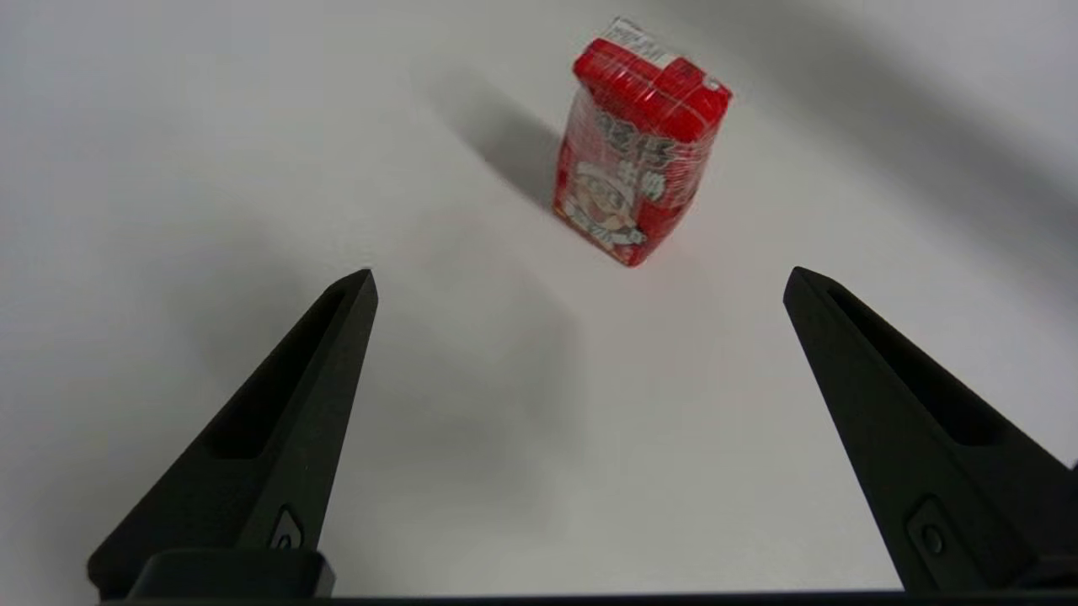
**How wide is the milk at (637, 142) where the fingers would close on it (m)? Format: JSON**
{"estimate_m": 0.053}

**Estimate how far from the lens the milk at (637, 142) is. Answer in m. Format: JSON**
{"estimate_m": 0.176}

